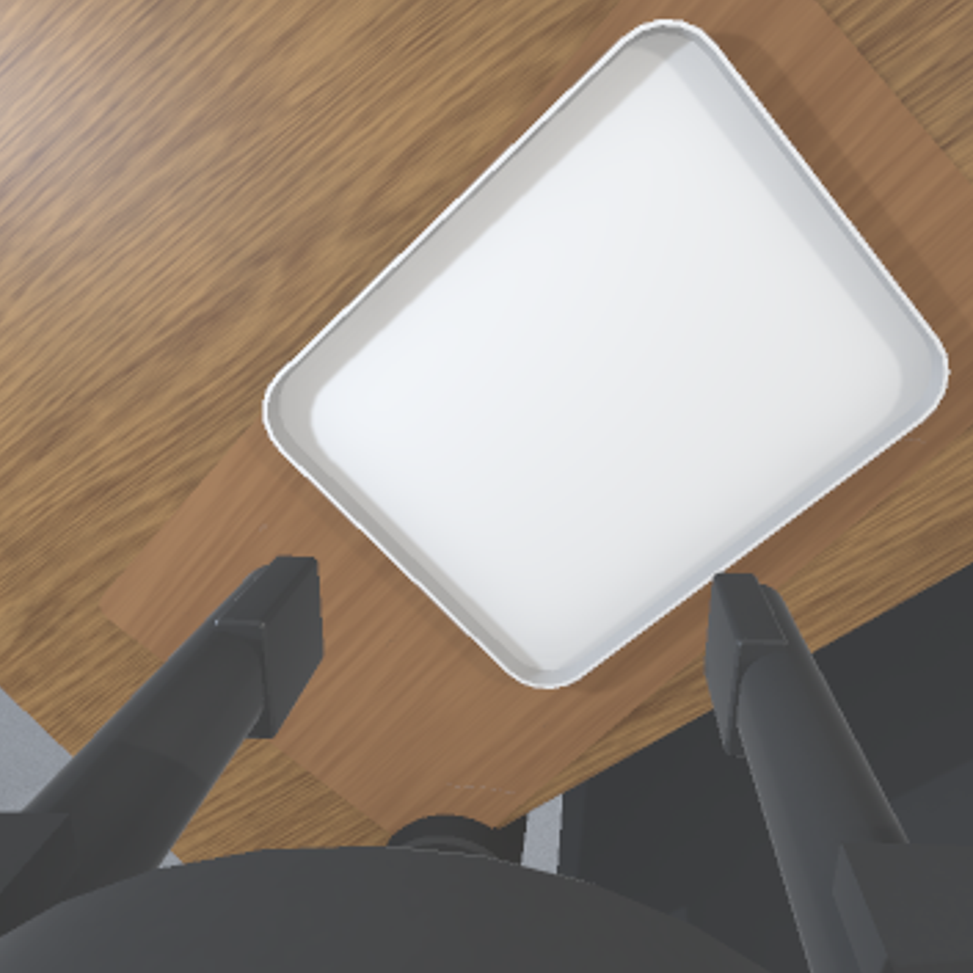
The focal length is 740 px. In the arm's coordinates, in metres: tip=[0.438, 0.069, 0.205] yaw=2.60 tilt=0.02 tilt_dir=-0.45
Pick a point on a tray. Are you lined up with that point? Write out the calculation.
Tray: at (610, 365)
Spot straight below the gripper: (575, 357)
Error right in the picture ≈ 0.018 m
Error up in the picture ≈ -0.004 m
Picture right, in the arm's axes = (cos(yaw), sin(yaw)) = (cos(2.60), sin(2.60)) = (-0.857, 0.516)
Picture up, in the arm's axes = (-sin(yaw), cos(yaw)) = (-0.516, -0.857)
Move = error right × picture right + error up × picture up = 0.018 × (-0.857, 0.516) + (-0.004) × (-0.516, -0.857) = (-0.013, 0.013) m
Target = tip + move = (0.438, 0.069) + (-0.013, 0.013) = (0.425, 0.082) m
Distance to move = √((-0.013)² + 0.013²) = 0.018 m
Lined up (within 0.02 m)? 0.018 < 0.02, so yes
